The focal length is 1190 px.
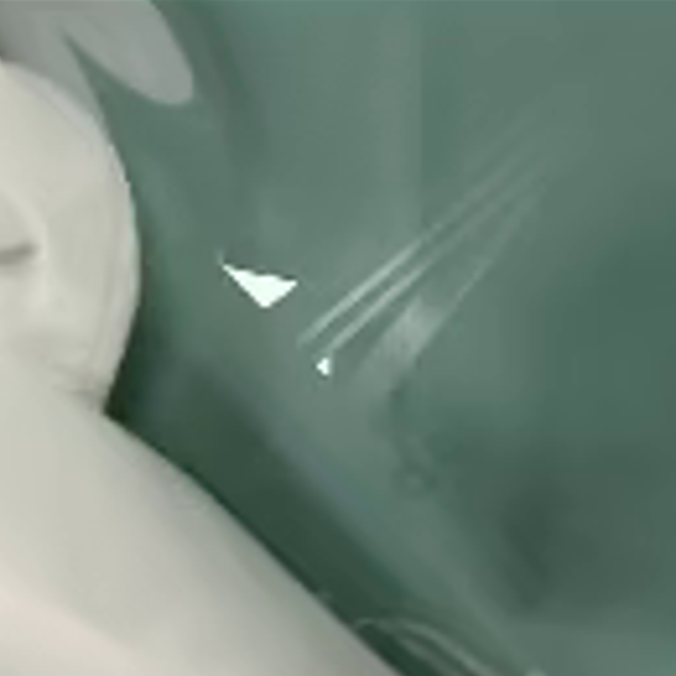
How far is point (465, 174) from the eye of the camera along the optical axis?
137mm

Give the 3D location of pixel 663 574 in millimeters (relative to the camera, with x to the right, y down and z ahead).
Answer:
(40, 29, 145)

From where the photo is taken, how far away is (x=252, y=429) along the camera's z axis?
6.78 inches

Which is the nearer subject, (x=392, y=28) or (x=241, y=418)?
(x=392, y=28)

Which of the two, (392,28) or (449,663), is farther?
(449,663)

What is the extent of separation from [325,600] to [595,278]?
7.4 centimetres

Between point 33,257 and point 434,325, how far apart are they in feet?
0.209

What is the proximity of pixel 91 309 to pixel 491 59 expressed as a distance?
7.4cm

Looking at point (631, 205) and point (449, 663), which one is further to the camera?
point (449, 663)

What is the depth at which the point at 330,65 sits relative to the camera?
14.0cm

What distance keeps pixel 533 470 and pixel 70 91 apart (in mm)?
78

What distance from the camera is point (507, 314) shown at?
0.141 metres

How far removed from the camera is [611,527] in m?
0.146

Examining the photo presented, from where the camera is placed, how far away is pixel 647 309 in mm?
131

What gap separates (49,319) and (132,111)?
38mm

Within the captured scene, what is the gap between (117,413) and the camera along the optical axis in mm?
188

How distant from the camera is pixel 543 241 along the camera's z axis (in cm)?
13.5

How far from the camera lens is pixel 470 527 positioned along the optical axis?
15.8cm

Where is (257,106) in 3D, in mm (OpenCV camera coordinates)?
(-10, -27, 148)

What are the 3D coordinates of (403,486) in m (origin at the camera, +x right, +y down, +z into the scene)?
(0.009, 0.020, 0.162)
